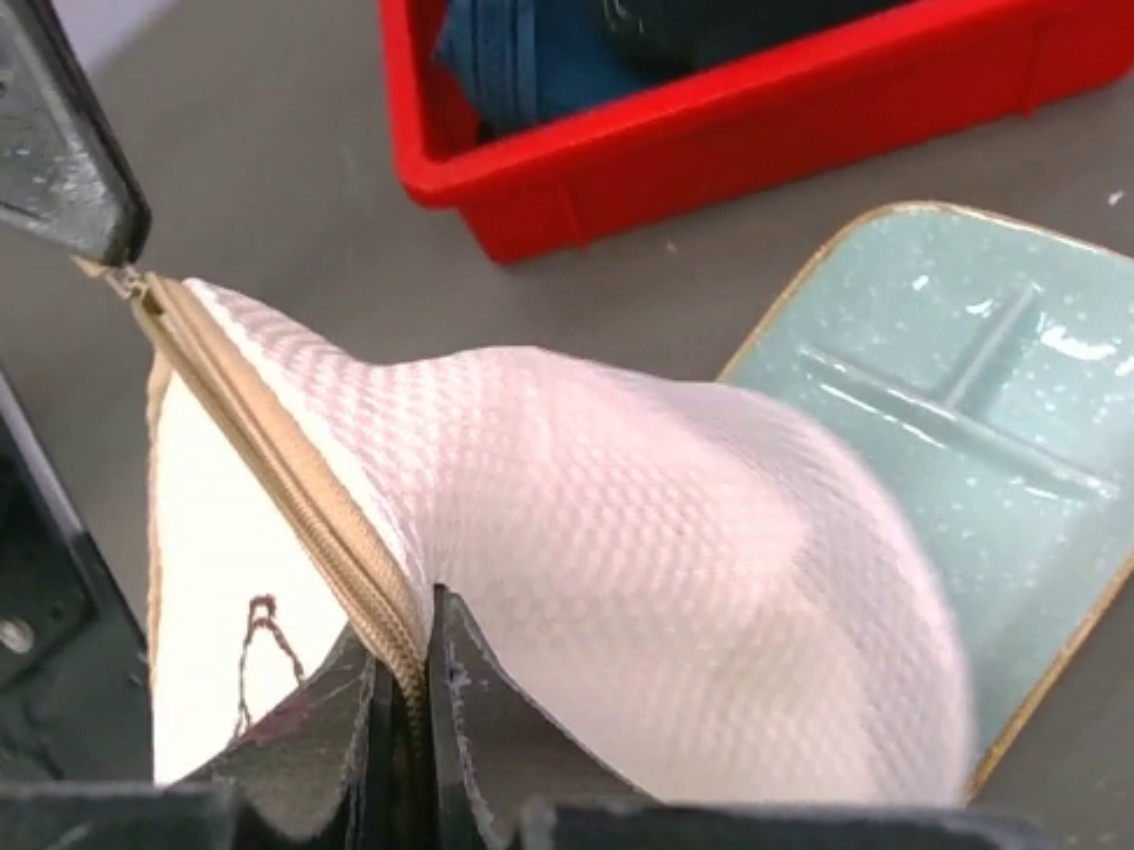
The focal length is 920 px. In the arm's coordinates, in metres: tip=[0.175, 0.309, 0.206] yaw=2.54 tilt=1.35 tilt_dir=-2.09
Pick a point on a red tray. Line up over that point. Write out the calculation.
Red tray: pixel (960, 59)
Going straight down, the gripper lands at: (420, 612)
Offset right in the image ≈ 0.151 m
Offset up in the image ≈ 0.229 m
Image right, in the arm's axes = (cos(yaw), sin(yaw)) = (cos(2.54), sin(2.54)) = (-0.824, 0.566)
Image up, in the arm's axes = (-sin(yaw), cos(yaw)) = (-0.566, -0.824)
Move = offset right × image right + offset up × image up = 0.151 × (-0.824, 0.566) + 0.229 × (-0.566, -0.824) = (-0.254, -0.103) m
New position = tip + move = (0.175, 0.309) + (-0.254, -0.103) = (-0.079, 0.206) m
Distance to move = √((-0.254)² + (-0.103)²) = 0.274 m
Lined up before the move (within 0.02 m)? 0.274 ≥ 0.02, so no
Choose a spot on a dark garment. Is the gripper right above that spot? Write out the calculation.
Dark garment: pixel (523, 43)
Going straight down, the gripper lands at: (420, 612)
Offset right in the image ≈ 0.000 m
Offset up in the image ≈ 0.267 m
Image right, in the arm's axes = (cos(yaw), sin(yaw)) = (cos(2.54), sin(2.54)) = (-0.824, 0.566)
Image up, in the arm's axes = (-sin(yaw), cos(yaw)) = (-0.566, -0.824)
Move = offset right × image right + offset up × image up = 0.000 × (-0.824, 0.566) + 0.267 × (-0.566, -0.824) = (-0.151, -0.220) m
New position = tip + move = (0.175, 0.309) + (-0.151, -0.220) = (0.024, 0.089) m
Distance to move = √((-0.151)² + (-0.220)²) = 0.267 m
Lined up (within 0.02 m)? 0.267 ≥ 0.02, so no
